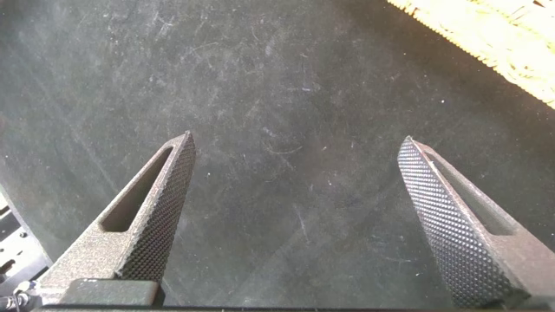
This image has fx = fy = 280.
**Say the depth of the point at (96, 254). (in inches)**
Approximately 2.9 in.

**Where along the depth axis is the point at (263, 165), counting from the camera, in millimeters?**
257 mm from the camera.

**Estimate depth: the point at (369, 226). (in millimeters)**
224 mm or so.

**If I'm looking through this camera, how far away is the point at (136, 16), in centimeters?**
Roughly 30.9 cm.

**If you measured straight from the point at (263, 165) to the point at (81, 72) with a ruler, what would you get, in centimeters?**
About 26.2 cm.

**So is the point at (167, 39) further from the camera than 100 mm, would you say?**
Yes.

